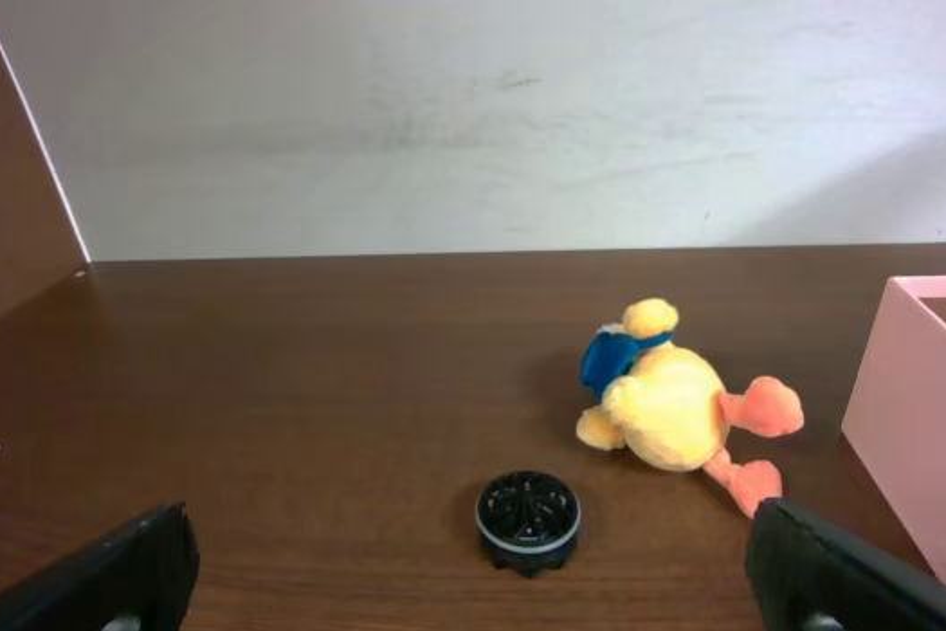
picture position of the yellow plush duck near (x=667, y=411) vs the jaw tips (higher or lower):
higher
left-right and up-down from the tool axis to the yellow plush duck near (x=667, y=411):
right by 10.0 centimeters and down by 10.2 centimeters
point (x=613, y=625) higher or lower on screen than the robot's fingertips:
lower
